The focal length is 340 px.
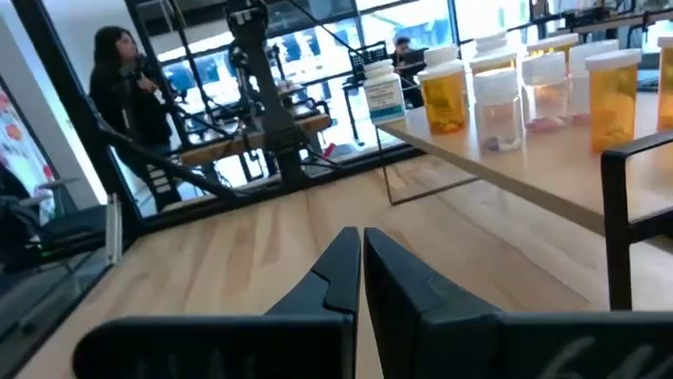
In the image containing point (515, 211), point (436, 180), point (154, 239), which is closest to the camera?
point (515, 211)

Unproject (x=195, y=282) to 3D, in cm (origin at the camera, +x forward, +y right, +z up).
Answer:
(49.2, -20.3, -13.5)

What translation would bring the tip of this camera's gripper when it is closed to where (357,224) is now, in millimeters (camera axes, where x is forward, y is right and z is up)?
(425, 23, -37)

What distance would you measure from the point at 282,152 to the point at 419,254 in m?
0.419

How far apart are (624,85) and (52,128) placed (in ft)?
13.980

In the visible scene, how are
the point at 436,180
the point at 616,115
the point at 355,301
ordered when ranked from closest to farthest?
the point at 355,301 < the point at 616,115 < the point at 436,180

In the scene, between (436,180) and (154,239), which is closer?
(436,180)

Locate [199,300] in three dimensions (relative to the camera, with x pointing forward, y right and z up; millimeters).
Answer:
(444, -178, -145)

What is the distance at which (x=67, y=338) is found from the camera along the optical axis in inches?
17.20

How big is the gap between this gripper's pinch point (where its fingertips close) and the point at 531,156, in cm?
19.9

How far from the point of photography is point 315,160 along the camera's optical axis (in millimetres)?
801

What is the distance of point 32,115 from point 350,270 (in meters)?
4.328

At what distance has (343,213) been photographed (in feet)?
1.937

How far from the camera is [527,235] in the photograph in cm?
40.0

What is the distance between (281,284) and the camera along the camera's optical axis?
0.434 metres

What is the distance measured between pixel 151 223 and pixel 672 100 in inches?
32.47

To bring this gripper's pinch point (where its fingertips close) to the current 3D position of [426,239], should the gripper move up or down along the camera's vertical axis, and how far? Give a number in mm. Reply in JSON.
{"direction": "down", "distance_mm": 47}

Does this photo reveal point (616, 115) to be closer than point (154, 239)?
Yes

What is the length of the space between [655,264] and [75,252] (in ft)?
3.239

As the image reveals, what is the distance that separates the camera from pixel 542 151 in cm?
25.4

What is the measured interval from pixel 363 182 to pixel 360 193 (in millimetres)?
60

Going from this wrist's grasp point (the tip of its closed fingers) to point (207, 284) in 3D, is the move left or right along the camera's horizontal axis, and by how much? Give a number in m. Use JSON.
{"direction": "left", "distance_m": 0.191}

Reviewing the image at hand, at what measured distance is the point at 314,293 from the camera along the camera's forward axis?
0.212ft

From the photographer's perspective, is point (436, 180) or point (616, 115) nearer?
point (616, 115)

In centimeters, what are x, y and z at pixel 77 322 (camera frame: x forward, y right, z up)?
(46.8, -35.8, -18.5)

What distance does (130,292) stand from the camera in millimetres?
513

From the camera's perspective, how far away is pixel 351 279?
7.1cm
